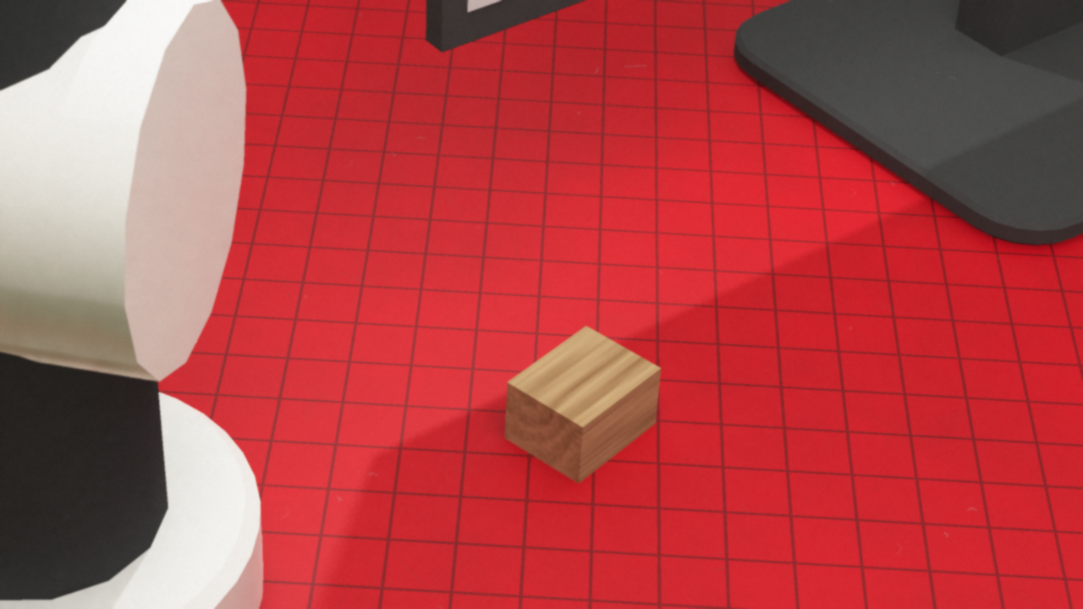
[INFO] farther from camera (the spot at (x=533, y=435) vs the spot at (x=62, y=479)): the spot at (x=533, y=435)
[INFO] depth reading for the block at pixel (x=581, y=403): 66.5 centimeters
[INFO] the spot at (x=676, y=491) depth value: 67.0 centimeters
[INFO] depth of the spot at (x=154, y=403): 57.5 centimeters
[INFO] the spot at (x=25, y=496) camera depth: 55.2 centimeters
[INFO] the spot at (x=722, y=495) camera range: 66.9 centimeters
[INFO] viewer distance to the spot at (x=209, y=543): 59.4 centimeters
